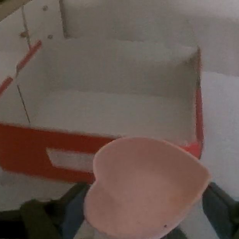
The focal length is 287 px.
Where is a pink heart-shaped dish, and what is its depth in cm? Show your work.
Pixel: (147, 188)
Edges: (93, 164), (186, 215)
Apparent size = √((186 - 93)² + (215 - 164)²) = 106 px
Actual size ≈ 5.5 cm
Depth = focal length · actual size / apparent size = 287 · 5.5 / 106 = 14.9 cm
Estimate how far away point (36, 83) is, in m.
0.458
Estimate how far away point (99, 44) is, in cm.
44.7
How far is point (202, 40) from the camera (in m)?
1.179
